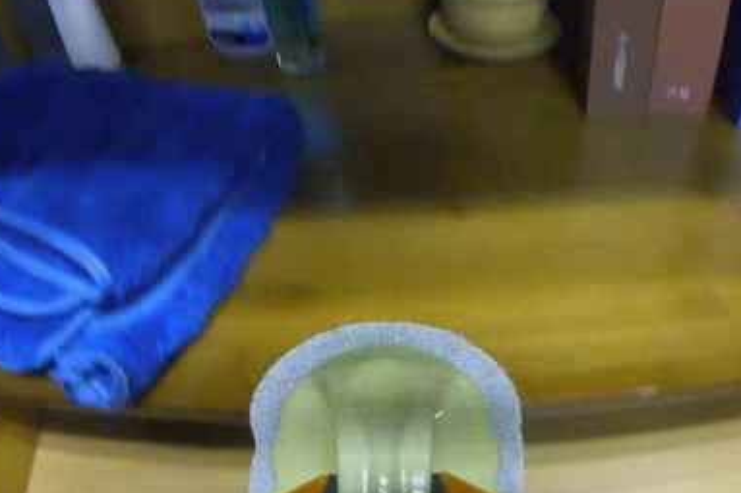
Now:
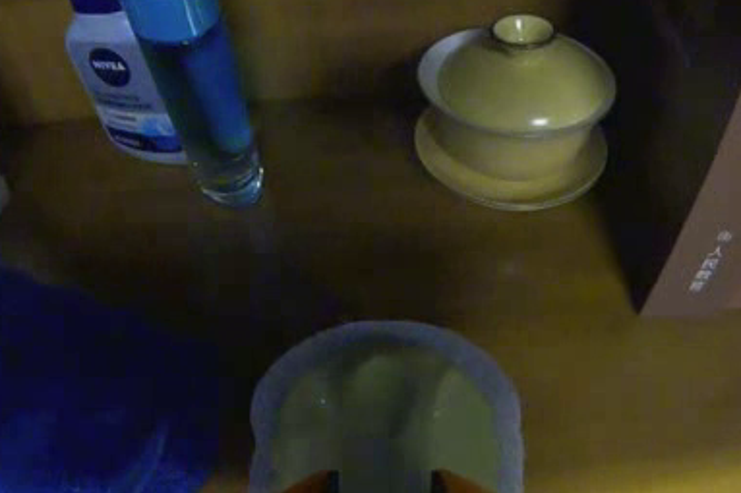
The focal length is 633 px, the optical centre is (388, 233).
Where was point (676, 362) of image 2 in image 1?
[613, 139]
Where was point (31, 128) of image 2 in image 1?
[146, 49]
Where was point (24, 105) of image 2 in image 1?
[140, 34]
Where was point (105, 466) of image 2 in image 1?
[227, 158]
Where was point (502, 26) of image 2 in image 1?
out of view
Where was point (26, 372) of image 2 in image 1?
[178, 112]
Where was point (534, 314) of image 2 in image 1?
[512, 115]
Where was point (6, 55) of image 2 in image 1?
out of view
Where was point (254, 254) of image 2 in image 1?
[320, 96]
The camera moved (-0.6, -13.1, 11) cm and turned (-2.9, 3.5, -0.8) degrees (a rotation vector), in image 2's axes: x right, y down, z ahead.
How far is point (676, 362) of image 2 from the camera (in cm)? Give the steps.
In image 1: (613, 139)
Lens distortion: too large to triangulate
Depth ≈ 22.1 cm
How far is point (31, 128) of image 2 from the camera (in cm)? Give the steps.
In image 1: (146, 49)
Lens distortion: too large to triangulate
Depth ≈ 35.3 cm
